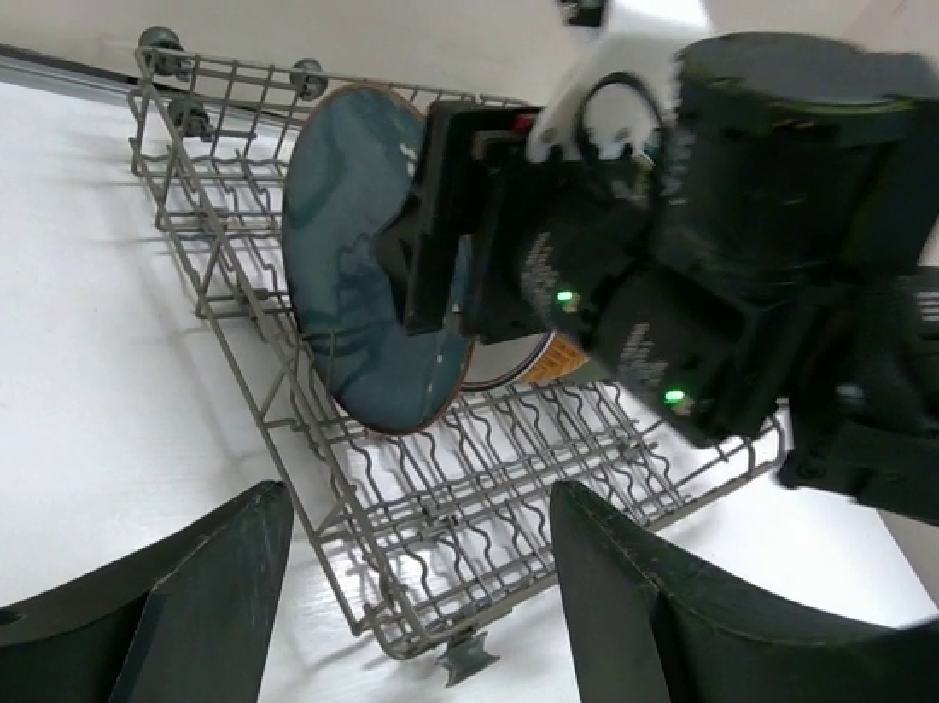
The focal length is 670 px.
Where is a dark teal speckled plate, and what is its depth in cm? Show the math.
Pixel: (395, 379)
Opposite edges: (337, 90), (413, 430)
Apparent size = √((413 - 337)² + (430 - 90)²) = 348 px
Physical size ≈ 20.8 cm
Distance = focal length × physical size / apparent size = 670 × 20.8 / 348 = 40.0 cm
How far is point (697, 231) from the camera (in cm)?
18.8
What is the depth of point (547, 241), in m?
0.25
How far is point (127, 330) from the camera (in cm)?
43.8
